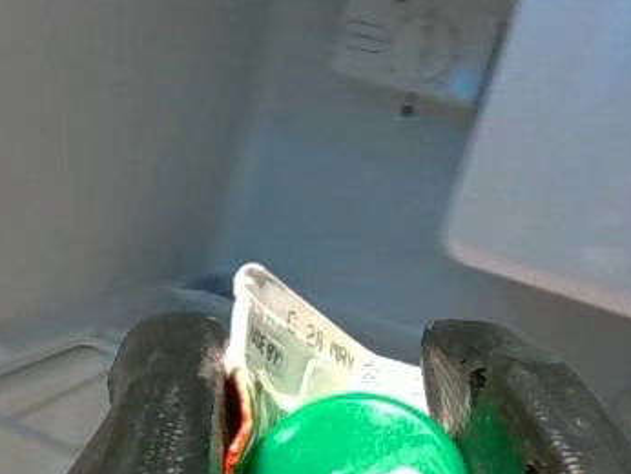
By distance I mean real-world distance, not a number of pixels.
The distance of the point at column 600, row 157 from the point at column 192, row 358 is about 13.6cm.
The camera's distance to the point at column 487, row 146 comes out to 19.0cm.
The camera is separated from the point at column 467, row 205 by 19.3cm.
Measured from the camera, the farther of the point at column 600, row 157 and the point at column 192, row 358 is the point at column 600, row 157.
